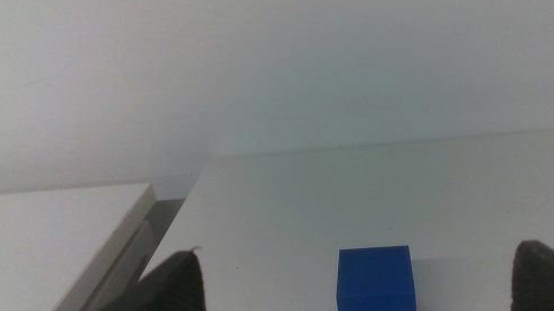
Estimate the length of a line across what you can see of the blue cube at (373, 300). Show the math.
Real size ~ 4.8 cm
Opposite edges: (337, 303), (416, 298)
Size in the image = sqrt((416 - 337)**2 + (303 - 298)**2) = 79 px
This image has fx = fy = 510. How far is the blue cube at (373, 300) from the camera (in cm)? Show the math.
Distance from the camera = focal length * real size / size in the image = 510 * 4.8 / 79 = 31.0 cm
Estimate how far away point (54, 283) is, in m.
0.436
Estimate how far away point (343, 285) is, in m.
0.319
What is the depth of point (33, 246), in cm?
49.6
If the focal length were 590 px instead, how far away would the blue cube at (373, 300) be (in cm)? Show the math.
Distance from the camera = focal length * real size / size in the image = 590 * 4.8 / 79 = 35.8 cm
